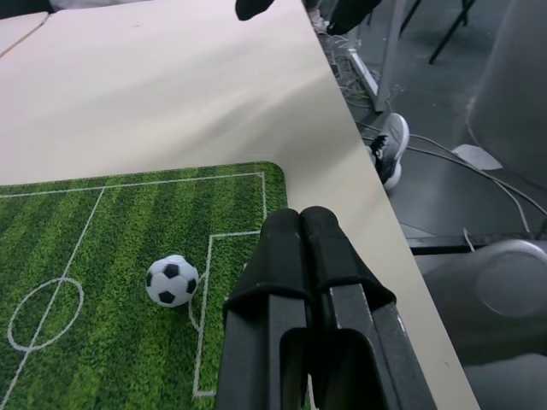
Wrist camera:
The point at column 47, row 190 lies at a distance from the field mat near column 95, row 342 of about 13.5 centimetres.
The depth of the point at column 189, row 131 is 27.4 centimetres.
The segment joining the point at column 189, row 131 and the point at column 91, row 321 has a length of 16.3 centimetres.
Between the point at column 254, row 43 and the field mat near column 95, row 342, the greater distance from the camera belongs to the point at column 254, row 43.
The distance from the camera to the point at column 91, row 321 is 16.4 centimetres.
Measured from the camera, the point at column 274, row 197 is 21.2 centimetres away.
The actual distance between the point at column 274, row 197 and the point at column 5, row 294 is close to 15.8 centimetres.
